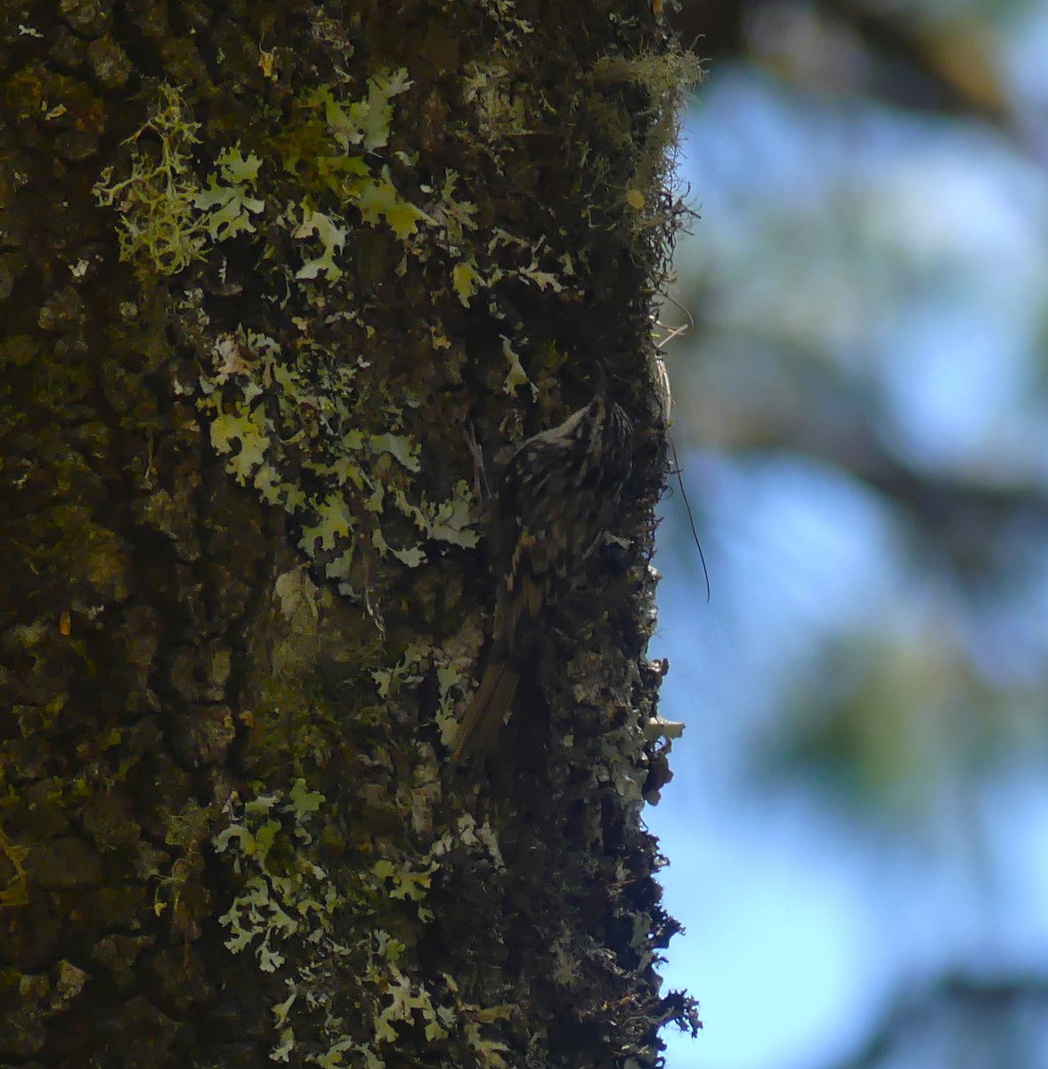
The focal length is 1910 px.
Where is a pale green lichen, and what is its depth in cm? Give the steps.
Location: (158, 191)
Edges: (156, 268), (165, 85)
Span in the image = sqrt((165 - 156)^2 + (268 - 85)^2) = 183 px
Actual span ≈ 5.1 cm
Depth = focal length * actual span / span in the image = 1910 * 5.1 / 183 = 53.2 cm
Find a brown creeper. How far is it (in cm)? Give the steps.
Location: (545, 544)
Edges: (452, 769), (603, 387)
Span in the image = sqrt((603 - 452)^2 + (769 - 387)^2) = 411 px
Actual span ≈ 12.5 cm
Depth = focal length * actual span / span in the image = 1910 * 12.5 / 411 = 58.1 cm
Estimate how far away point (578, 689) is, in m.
0.584
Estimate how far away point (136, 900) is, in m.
0.507
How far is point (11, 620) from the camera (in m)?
0.507
